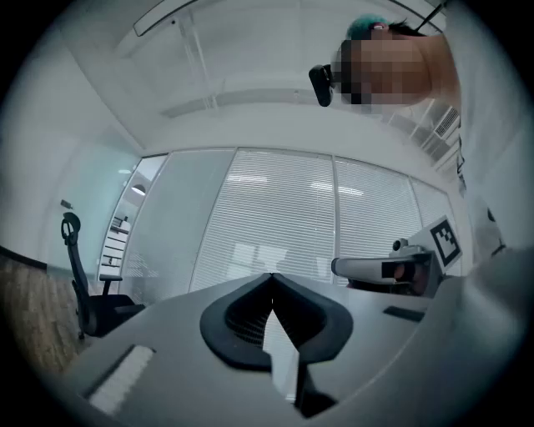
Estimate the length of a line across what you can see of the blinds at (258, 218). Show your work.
Real size ~ 109.4 cm
Edge pixels: (209, 218), (334, 218)
Size in the image = 334 - 209 = 125 px
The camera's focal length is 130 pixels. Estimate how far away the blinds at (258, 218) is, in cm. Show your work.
Distance = focal length * real size / size in the image = 130 * 109.4 / 125 = 113.8 cm
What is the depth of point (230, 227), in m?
1.04
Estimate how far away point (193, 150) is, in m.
1.47
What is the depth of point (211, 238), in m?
1.02
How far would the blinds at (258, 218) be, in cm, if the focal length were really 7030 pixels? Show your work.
Distance = focal length * real size / size in the image = 7030 * 109.4 / 125 = 6152.7 cm
